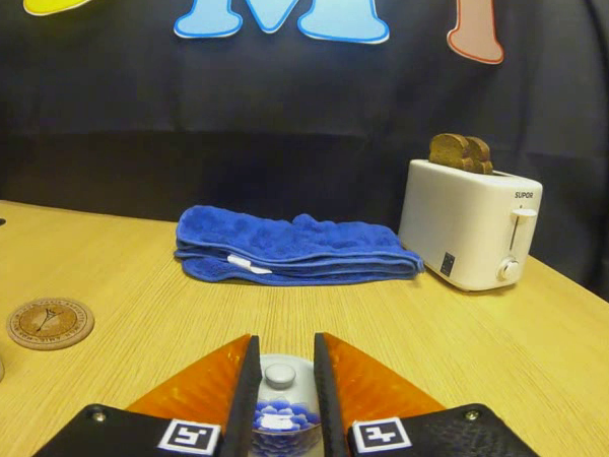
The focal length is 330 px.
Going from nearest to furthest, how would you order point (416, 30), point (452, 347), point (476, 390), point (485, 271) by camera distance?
point (476, 390)
point (452, 347)
point (485, 271)
point (416, 30)

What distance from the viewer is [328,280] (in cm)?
40.6

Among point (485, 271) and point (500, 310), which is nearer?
point (500, 310)

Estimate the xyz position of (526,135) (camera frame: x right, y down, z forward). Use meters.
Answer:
(0.489, -0.213, 0.560)

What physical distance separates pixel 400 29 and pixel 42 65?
69.5cm

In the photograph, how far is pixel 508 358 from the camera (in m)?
0.243

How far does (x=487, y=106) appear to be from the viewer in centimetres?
53.2

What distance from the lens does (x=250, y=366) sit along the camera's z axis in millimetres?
120

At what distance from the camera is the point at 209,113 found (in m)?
0.484

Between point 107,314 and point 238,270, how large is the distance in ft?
0.557

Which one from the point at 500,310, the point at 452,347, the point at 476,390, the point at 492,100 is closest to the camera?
the point at 476,390

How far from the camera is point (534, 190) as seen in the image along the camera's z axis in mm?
337

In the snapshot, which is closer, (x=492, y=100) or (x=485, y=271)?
(x=485, y=271)

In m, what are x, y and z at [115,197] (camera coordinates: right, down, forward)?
(-0.352, -0.059, 0.528)

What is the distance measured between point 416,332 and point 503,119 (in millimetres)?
533

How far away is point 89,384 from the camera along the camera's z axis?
0.173 m

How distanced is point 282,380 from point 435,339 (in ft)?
0.743

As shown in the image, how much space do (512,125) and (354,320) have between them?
56.6 cm

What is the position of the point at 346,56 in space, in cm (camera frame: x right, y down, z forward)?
(7.6, -32.5, 47.0)

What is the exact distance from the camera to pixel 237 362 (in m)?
0.123

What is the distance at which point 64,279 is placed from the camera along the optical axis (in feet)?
1.011

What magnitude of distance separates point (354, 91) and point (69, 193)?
22.87 inches

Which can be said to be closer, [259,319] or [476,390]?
[476,390]
